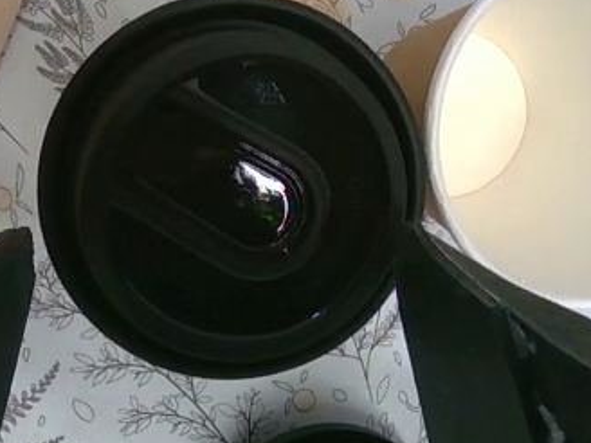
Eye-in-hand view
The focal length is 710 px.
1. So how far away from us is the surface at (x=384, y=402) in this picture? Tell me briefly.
The depth of the surface at (x=384, y=402) is 0.285 m.
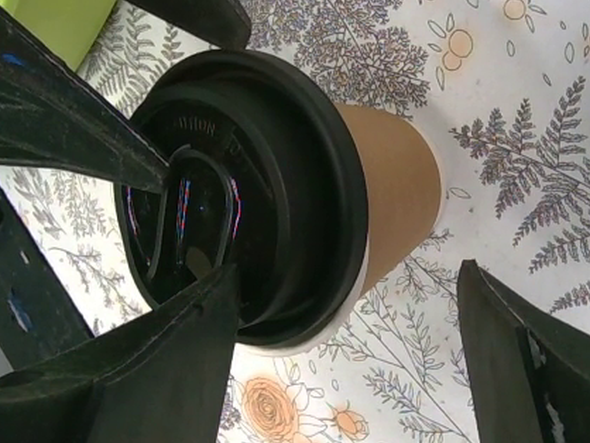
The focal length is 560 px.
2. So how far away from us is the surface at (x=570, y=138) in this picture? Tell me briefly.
The depth of the surface at (x=570, y=138) is 0.195 m.
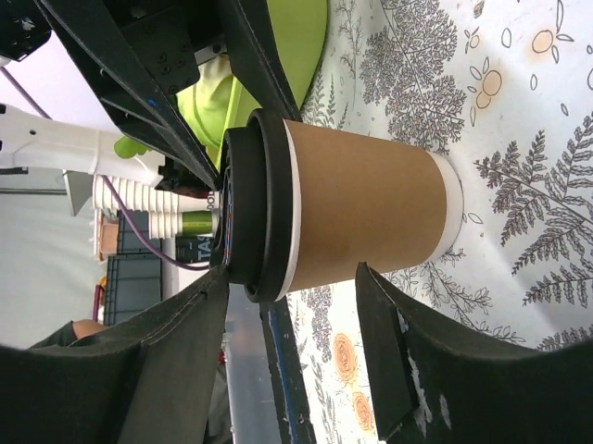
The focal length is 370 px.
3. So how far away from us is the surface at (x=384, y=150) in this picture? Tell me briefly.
The depth of the surface at (x=384, y=150) is 0.166 m.
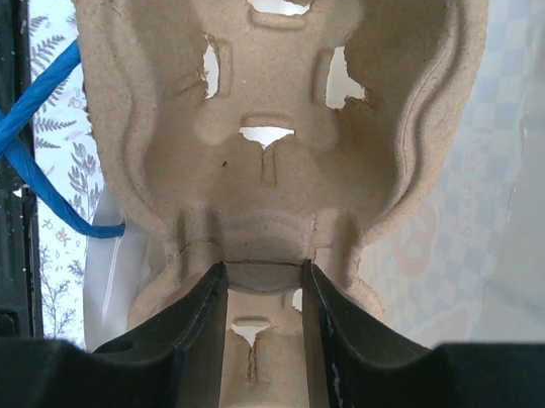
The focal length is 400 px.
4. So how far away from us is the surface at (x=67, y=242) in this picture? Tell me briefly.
The depth of the surface at (x=67, y=242) is 0.386 m.
